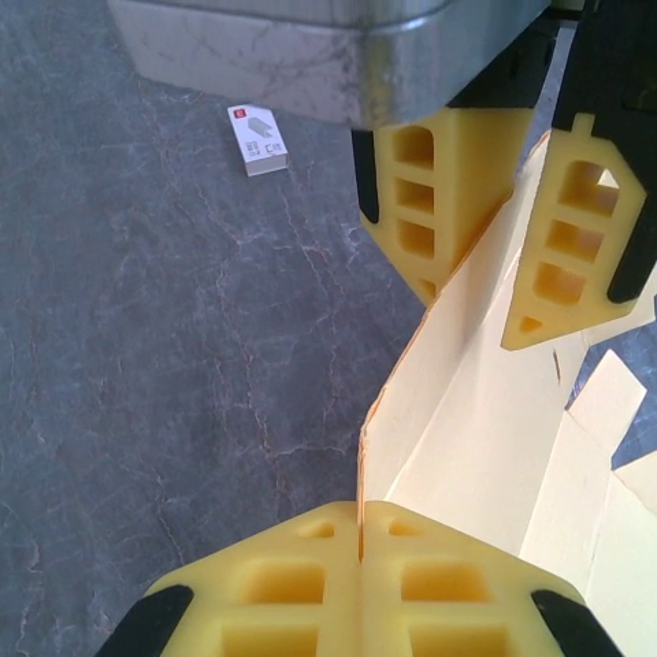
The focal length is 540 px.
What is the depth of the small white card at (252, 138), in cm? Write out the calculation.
True size ≈ 3.0 cm
Endpoints: (238, 143), (278, 131)
Size in the image = √((278 - 238)² + (143 - 131)²) = 42 px
Depth = focal length × true size / size in the image = 540 × 3.0 / 42 = 38.6 cm
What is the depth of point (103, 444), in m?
0.30
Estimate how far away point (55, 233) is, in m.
0.36
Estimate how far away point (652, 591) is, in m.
0.27
